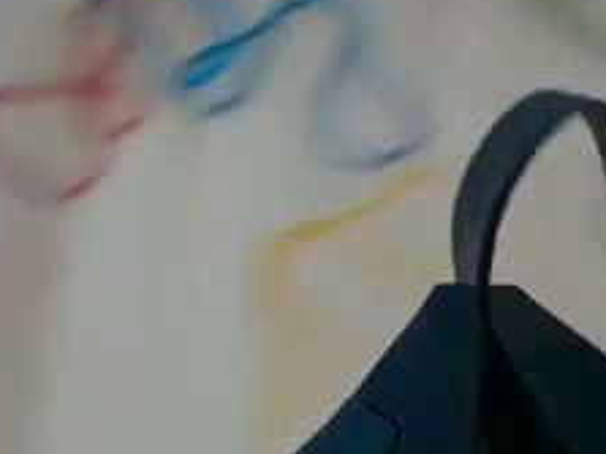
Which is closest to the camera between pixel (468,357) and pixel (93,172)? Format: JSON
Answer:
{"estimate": "pixel (468,357)"}
